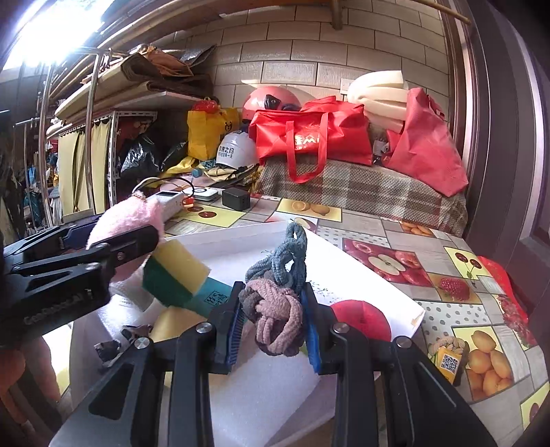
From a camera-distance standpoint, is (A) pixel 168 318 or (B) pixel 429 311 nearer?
(A) pixel 168 318

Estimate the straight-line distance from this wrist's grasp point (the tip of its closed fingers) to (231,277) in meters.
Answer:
0.139

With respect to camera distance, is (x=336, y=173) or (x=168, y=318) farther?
(x=336, y=173)

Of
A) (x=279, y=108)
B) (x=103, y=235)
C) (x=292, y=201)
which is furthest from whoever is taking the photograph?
(x=279, y=108)

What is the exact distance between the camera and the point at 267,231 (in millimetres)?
325

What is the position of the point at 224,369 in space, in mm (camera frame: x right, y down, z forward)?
(-18, 51, 66)

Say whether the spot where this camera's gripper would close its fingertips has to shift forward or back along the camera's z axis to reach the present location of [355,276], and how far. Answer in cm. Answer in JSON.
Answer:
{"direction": "forward", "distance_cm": 10.8}

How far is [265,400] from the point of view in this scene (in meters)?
0.107

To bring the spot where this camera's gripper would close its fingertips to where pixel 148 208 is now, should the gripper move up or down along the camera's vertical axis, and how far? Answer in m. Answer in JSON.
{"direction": "up", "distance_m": 0.054}

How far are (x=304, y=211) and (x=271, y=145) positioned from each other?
0.268 m

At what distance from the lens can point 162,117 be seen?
94.9 cm

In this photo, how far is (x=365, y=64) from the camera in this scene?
0.678 m

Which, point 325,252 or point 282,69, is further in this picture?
point 282,69

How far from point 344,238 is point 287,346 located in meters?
0.337

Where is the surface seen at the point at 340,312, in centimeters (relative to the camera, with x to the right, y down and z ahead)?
(5.3, 6.1, 15.1)

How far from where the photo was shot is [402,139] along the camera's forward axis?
51.6cm

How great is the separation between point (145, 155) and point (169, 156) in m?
0.125

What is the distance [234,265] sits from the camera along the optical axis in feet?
0.927

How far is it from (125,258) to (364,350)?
5.08 inches

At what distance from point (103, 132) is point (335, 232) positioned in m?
1.108

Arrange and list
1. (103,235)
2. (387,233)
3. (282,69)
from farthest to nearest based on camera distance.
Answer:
(282,69)
(387,233)
(103,235)

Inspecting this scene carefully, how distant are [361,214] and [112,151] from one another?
106.1 cm

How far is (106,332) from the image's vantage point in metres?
0.140

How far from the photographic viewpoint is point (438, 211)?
49.9 centimetres

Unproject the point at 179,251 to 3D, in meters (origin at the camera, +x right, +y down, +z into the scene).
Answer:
(-0.063, 0.012, 0.134)

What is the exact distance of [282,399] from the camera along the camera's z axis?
0.109 m

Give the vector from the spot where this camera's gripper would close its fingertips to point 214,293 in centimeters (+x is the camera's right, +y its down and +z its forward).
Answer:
(-5.5, 1.9, 5.7)
